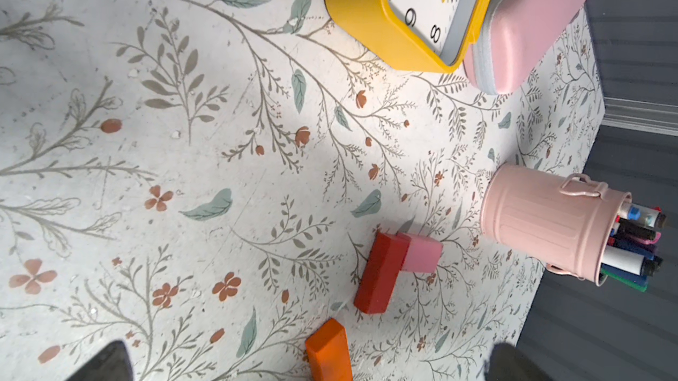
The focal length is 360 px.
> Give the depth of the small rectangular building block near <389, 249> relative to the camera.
28.2 cm
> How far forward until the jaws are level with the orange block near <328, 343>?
11.5 cm
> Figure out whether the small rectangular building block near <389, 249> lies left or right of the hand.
Right
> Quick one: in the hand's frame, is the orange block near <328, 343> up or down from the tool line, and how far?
14.3 cm down
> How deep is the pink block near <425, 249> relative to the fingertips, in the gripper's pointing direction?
18.6 cm
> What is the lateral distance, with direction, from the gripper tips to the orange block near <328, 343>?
1.2 cm right
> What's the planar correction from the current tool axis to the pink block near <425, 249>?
9.9 cm right and 12.2 cm down
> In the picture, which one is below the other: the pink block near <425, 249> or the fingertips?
The fingertips
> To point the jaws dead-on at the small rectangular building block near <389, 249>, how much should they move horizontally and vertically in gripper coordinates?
6.0 cm right and 9.9 cm down
